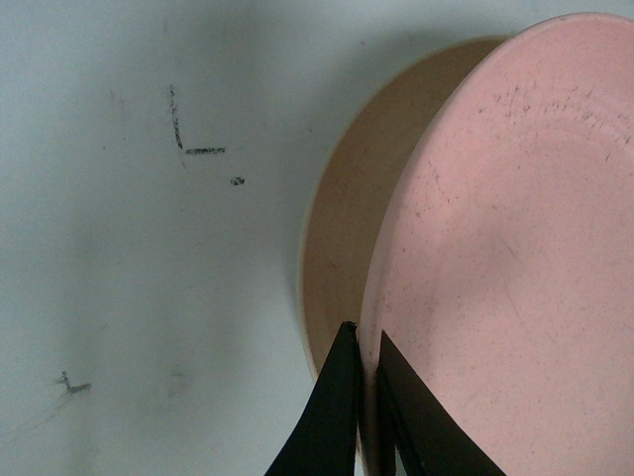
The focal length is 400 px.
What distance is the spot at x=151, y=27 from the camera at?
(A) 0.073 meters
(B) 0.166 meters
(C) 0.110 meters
B
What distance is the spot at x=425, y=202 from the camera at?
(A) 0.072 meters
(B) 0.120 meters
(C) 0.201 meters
B
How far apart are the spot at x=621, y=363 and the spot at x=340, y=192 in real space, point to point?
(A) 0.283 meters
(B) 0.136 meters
B
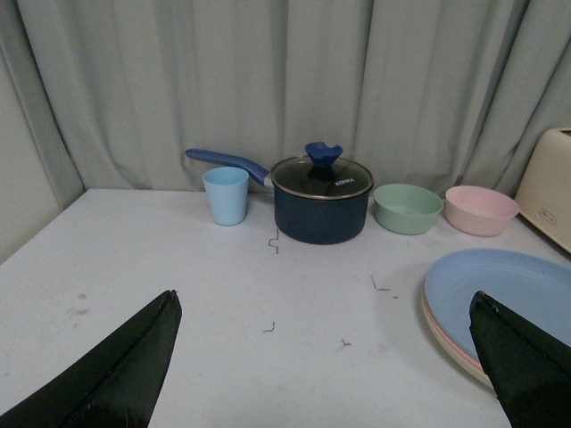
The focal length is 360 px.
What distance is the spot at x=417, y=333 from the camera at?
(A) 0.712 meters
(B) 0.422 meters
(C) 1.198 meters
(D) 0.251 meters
B
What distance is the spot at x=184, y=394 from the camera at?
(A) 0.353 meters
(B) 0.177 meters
A
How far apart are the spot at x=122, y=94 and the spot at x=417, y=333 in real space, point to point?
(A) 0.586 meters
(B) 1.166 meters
A
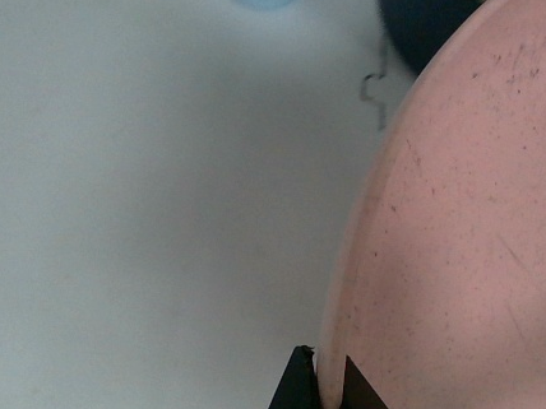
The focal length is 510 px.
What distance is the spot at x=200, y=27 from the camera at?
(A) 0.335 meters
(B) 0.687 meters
A
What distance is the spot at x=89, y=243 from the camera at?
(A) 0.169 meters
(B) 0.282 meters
B
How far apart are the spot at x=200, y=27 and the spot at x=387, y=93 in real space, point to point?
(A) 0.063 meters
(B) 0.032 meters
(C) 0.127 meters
C
